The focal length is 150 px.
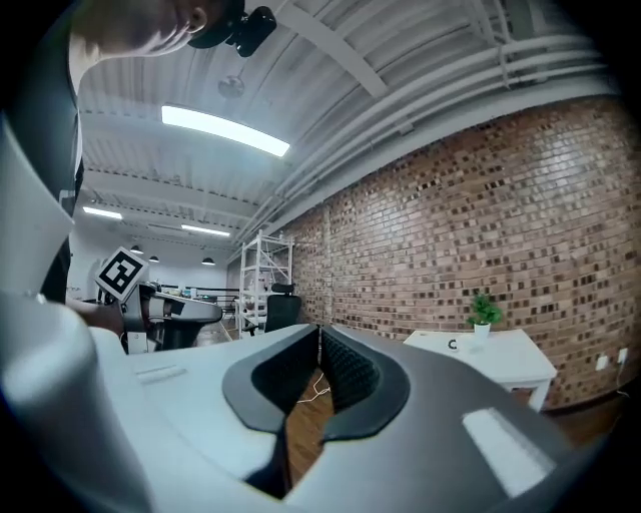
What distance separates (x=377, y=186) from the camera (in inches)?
57.93

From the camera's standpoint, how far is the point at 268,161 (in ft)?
6.642

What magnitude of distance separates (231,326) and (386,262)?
11.557 feet

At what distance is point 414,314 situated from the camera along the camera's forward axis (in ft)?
3.423

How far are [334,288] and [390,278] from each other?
0.698 metres

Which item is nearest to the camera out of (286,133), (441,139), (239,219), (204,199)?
(441,139)

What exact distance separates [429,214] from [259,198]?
3053mm

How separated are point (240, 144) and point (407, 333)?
9.298ft

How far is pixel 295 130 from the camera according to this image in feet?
5.059

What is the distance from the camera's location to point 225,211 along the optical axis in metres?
2.834

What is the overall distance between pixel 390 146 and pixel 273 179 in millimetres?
1917

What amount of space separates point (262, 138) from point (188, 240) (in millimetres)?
4196

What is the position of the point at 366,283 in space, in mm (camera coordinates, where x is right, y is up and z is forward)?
(438, -315, 1433)

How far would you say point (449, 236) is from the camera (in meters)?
0.926

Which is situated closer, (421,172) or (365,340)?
(365,340)

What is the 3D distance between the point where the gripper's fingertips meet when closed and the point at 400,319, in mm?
1319

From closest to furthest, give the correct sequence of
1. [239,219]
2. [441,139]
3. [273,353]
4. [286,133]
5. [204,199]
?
[273,353], [441,139], [286,133], [204,199], [239,219]

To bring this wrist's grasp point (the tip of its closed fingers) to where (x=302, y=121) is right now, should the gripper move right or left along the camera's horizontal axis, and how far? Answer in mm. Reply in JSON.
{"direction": "left", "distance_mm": 208}

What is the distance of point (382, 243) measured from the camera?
1361 mm

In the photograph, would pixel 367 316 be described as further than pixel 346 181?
No

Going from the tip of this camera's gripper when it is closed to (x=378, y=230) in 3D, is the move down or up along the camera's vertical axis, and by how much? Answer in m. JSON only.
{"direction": "up", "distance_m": 0.249}

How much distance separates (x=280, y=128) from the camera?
149.8 cm

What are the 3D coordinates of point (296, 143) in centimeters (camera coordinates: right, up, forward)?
(-32.7, 142.8, 174.9)

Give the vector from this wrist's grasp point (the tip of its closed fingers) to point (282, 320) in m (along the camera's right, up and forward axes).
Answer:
(-0.462, -0.786, 1.602)

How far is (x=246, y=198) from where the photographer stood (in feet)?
9.723

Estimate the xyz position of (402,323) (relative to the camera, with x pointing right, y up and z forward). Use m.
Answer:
(0.670, -0.600, 1.100)
